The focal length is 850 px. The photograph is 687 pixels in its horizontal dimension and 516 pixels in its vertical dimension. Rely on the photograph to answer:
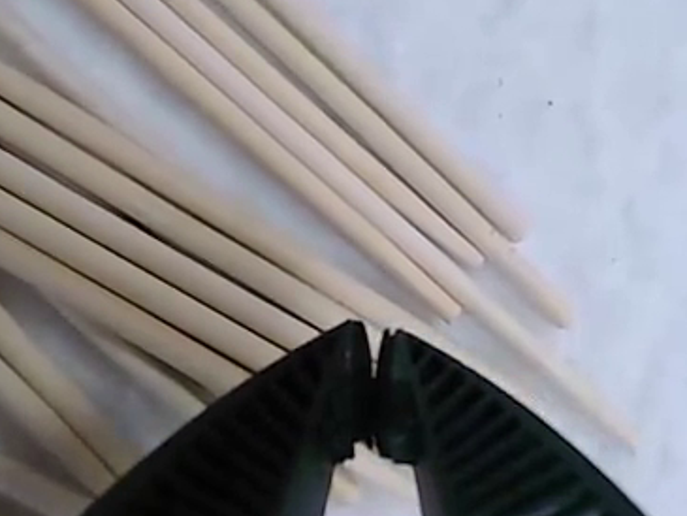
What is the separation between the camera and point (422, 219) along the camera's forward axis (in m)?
0.171

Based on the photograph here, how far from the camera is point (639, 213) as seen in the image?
0.187m

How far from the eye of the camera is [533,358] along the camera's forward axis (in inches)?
6.64

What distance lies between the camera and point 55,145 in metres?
0.160

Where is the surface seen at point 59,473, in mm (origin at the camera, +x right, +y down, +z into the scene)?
(-48, 37, 152)

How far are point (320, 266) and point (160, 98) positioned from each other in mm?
46

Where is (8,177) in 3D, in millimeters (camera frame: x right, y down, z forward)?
(-59, -14, 158)

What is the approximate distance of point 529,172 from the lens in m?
0.185

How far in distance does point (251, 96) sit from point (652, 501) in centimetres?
11.6

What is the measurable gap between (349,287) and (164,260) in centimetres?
3.4

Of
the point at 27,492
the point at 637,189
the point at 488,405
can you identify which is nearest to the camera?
the point at 488,405

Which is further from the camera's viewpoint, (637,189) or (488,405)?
(637,189)

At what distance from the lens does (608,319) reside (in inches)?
7.05

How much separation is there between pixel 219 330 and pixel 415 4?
8.7 cm

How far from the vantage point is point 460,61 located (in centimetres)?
18.9

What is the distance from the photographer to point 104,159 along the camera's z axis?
0.162 metres

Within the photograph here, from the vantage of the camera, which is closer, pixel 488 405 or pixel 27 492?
pixel 488 405

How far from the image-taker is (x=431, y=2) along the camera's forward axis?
0.629 feet

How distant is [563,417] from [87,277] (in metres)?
0.096

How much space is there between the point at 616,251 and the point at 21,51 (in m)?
0.127

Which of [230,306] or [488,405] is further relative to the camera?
[230,306]

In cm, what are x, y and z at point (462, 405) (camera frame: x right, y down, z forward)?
(1.6, 2.0, 11.2)

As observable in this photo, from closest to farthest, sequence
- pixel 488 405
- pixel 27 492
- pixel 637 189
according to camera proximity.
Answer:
pixel 488 405 → pixel 27 492 → pixel 637 189
